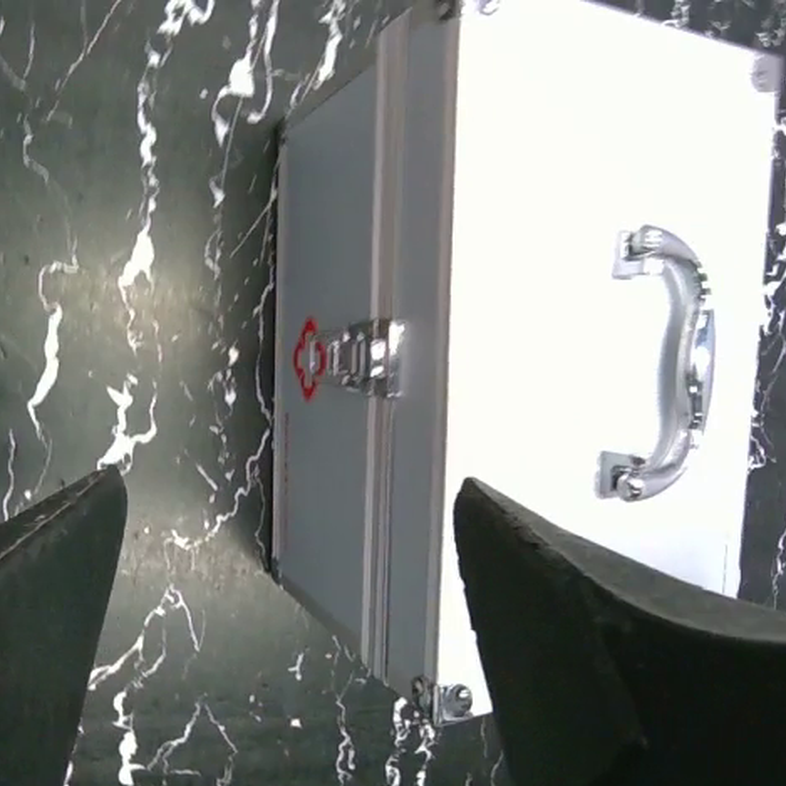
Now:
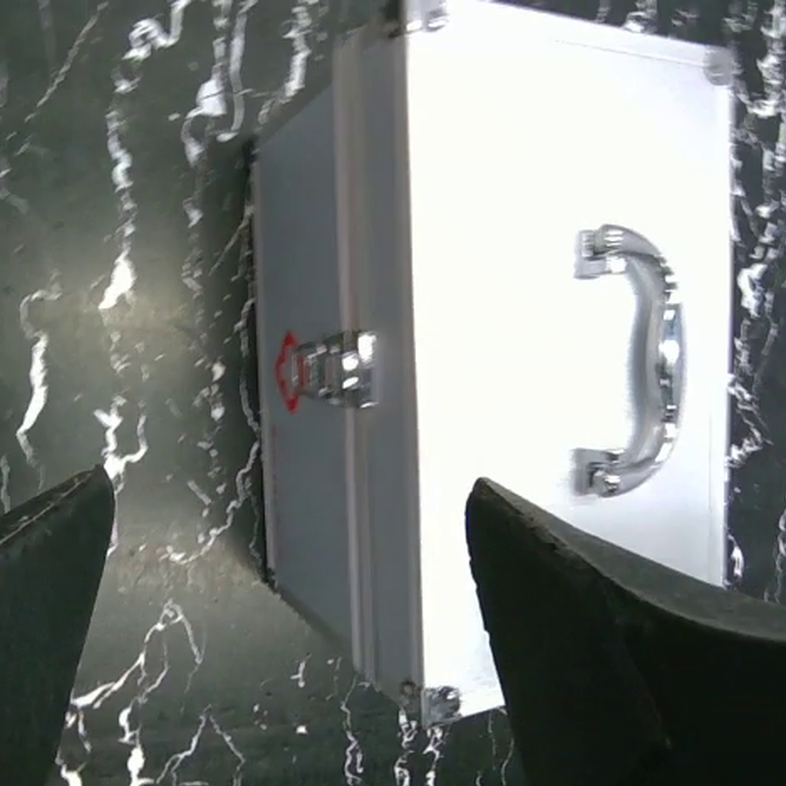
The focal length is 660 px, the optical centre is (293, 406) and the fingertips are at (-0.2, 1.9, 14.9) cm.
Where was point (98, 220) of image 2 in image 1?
[120, 194]
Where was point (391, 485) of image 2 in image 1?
[413, 477]
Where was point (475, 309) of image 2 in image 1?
[511, 303]
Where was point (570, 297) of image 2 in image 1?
[606, 298]
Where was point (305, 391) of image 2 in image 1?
[325, 379]
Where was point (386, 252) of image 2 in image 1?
[423, 240]
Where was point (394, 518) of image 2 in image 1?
[415, 511]
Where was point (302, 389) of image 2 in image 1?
[321, 377]
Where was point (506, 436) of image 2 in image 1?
[535, 435]
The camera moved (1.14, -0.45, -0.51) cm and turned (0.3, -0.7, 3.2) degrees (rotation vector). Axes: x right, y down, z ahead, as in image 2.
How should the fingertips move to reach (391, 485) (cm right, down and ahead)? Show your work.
Same point in image 1: (413, 477)
Lens distortion: small
Corrected for the turn = (413, 477) rotated by (-0.3, 0.7, -3.2) degrees = (425, 474)
Disparity in x = 425 − 391 = 34 px
Pixels from centre = 425 − 293 = 132 px
Depth = (focal length × move right − pixels from centre × move ahead) ÷ disparity = (660 × 1.14 − 132 × (-0.51)) ÷ 34 = (752.4 − (-67.32)) ÷ 34 = 819.72 ÷ 34 = 24.1 cm
Right of the camera = (x − centre x) × depth ÷ focal length = (391 − 293) × 24.1 ÷ 660 = 3.6 cm
Down from the camera = (y − centre y) × depth ÷ focal length = (485 − 406) × 24.1 ÷ 660 = 2.9 cm
Offset = (right, down, depth) − fingertips = (3.6, 2.9, 24.1) − (-0.2, 1.9, 14.9) = (3.8, 1.0, 9.2) cm
Between the fingers? no
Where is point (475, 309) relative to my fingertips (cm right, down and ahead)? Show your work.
Same point in image 1: (511, 303)
Lens distortion: small
Corrected for the turn = (511, 303) rotated by (-0.3, 0.7, -3.2) degrees = (514, 294)
Disparity in x = 514 − 475 = 39 px
Pixels from centre = 514 − 293 = 221 px
Depth = (focal length × move right − pixels from centre × move ahead) ÷ disparity = (660 × 1.14 − 221 × (-0.51)) ÷ 39 = (752.4 − (-112.71)) ÷ 39 = 865.11 ÷ 39 = 22.2 cm
Right of the camera = (x − centre x) × depth ÷ focal length = (475 − 293) × 22.2 ÷ 660 = 6.1 cm
Down from the camera = (y − centre y) × depth ÷ focal length = (309 − 406) × 22.2 ÷ 660 = -3.3 cm
Offset = (right, down, depth) − fingertips = (6.1, -3.3, 22.2) − (-0.2, 1.9, 14.9) = (6.3, -5.2, 7.3) cm
Between the fingers? no
